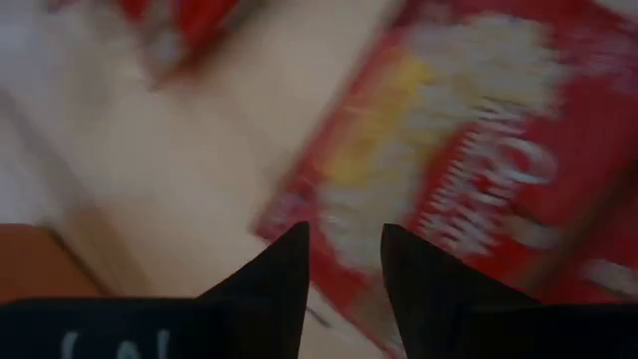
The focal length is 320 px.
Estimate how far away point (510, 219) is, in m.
0.13
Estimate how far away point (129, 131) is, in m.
0.20
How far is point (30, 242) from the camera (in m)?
0.21
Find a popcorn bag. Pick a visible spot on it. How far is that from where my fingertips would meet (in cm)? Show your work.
Where the fingertips would meet: at (351, 239), depth ≈ 11.0 cm
Popcorn bag: at (471, 148), depth ≈ 13.4 cm
Forward = object depth - fingertip depth = 13.4 - 11.0 = 2.4 cm
Right of the fingertips ≈ 5.2 cm
Down from the fingertips ≈ -3.4 cm
Distance = √(forward² + right² + down²) = √(2.4² + 5.2² + (-3.4)²) = 6.7 cm
